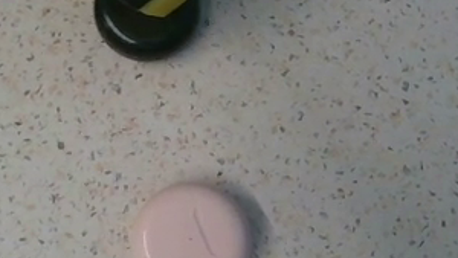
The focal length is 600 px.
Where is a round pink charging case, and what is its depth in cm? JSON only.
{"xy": [191, 240], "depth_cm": 24.1}
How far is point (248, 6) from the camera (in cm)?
29.0
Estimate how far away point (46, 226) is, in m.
0.263
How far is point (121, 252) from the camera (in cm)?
26.0
